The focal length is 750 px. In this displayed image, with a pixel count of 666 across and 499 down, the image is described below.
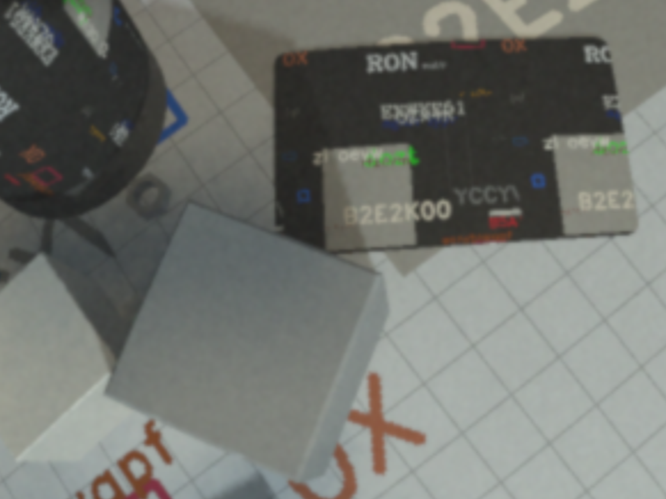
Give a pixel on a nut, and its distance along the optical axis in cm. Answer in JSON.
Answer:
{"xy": [140, 188], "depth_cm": 18.1}

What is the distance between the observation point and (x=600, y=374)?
160 mm

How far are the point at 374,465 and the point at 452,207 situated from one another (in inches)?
2.43

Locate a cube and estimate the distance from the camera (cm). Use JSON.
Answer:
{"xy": [44, 362], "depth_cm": 14.3}

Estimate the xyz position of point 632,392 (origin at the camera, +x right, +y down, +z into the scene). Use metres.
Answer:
(0.067, 0.032, 0.158)

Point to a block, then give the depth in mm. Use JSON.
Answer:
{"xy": [252, 342], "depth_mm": 130}

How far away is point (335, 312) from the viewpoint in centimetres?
13.0

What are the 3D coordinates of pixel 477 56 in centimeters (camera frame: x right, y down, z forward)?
(3.5, -4.9, 18.2)

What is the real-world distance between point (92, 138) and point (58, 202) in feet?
0.077

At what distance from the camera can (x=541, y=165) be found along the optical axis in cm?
17.3

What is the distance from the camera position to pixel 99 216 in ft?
0.600

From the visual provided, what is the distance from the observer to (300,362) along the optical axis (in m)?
0.128

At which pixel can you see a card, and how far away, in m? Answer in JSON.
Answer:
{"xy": [449, 145], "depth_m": 0.177}

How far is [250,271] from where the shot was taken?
0.438 ft

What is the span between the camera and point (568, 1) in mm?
185

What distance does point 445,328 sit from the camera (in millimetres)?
167
